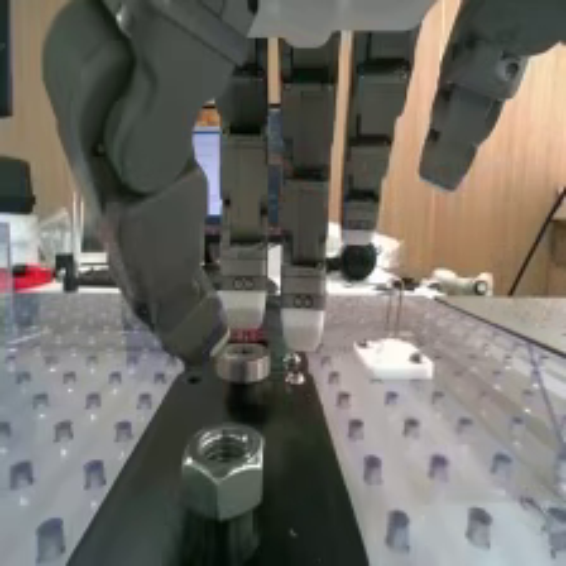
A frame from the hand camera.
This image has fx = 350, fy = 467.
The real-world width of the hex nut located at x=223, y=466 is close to 1.7 cm.
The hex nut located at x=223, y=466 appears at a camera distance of 7.5 cm.
